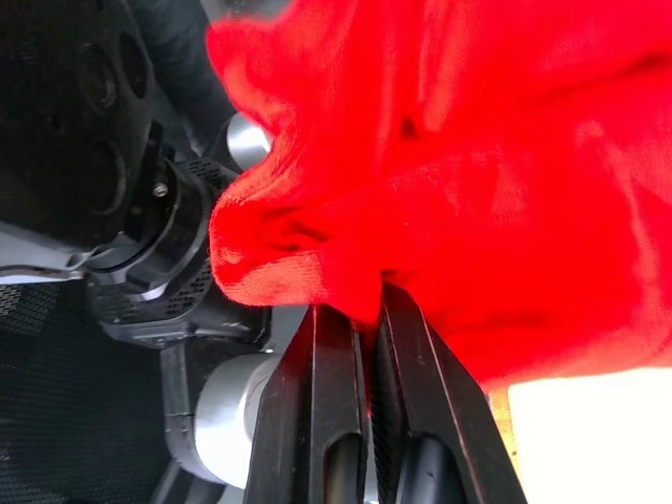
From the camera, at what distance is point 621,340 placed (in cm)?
8.9

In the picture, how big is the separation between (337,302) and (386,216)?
24 mm

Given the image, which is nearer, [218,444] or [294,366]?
[294,366]

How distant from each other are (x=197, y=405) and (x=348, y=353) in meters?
0.19

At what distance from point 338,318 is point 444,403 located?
2.2 cm

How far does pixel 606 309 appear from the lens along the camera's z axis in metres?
0.09

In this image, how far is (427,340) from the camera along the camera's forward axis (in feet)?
0.23

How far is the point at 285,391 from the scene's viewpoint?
0.210ft

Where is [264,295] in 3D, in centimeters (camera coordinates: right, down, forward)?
(-1.3, 0.9, 7.7)

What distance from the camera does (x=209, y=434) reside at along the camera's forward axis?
0.22 meters

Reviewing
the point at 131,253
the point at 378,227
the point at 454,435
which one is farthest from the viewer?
the point at 131,253

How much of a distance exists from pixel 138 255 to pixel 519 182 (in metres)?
0.15

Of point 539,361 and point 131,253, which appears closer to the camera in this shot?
point 539,361

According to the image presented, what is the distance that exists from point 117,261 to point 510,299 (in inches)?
5.99

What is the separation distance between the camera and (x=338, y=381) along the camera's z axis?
2.54 inches

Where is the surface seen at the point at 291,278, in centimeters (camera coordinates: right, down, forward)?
(-0.8, 0.5, 7.3)

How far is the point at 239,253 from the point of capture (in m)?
0.08

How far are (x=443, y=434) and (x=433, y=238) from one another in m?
0.04

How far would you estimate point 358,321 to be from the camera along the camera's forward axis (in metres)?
0.07

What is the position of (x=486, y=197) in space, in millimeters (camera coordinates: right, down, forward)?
(32, -11, 87)

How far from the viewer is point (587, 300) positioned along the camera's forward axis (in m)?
0.09

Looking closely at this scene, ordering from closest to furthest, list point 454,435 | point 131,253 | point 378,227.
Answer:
point 454,435 < point 378,227 < point 131,253

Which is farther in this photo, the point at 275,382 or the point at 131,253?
the point at 131,253
